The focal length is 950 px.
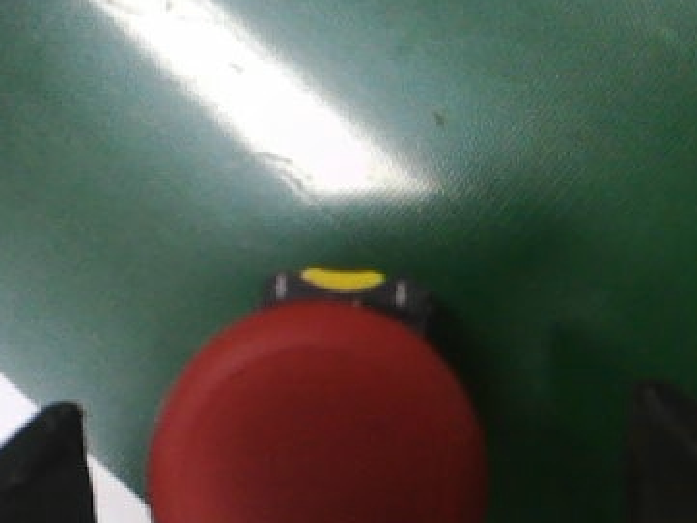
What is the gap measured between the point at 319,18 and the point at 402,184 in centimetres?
3.6

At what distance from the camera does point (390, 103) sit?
0.589ft

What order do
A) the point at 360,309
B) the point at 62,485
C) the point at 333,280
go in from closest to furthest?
the point at 62,485, the point at 360,309, the point at 333,280

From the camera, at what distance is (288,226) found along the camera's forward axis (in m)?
0.18

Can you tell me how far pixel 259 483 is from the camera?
0.12 meters

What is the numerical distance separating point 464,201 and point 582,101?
0.03 metres

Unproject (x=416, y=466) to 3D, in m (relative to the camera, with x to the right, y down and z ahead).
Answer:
(0.009, 0.026, 0.122)

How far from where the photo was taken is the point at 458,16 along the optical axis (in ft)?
0.58

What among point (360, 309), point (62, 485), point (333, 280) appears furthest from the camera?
point (333, 280)

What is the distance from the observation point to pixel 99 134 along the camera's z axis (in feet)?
0.60

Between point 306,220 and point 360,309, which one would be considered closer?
point 360,309

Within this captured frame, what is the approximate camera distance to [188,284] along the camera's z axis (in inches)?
7.24

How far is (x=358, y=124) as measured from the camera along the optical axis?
0.18m

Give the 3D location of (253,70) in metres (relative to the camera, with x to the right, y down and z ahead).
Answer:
(-0.018, -0.037, 0.182)

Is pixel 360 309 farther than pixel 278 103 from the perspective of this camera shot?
No

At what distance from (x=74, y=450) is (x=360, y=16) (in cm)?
10.4

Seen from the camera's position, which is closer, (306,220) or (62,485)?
(62,485)

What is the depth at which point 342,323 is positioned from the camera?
12.7cm

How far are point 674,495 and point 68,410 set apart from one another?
69 millimetres

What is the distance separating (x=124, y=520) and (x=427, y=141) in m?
0.14

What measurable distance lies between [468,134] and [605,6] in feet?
0.11

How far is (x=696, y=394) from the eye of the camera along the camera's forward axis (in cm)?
17.6

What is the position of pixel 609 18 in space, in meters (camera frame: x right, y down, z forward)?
(0.049, -0.045, 0.176)
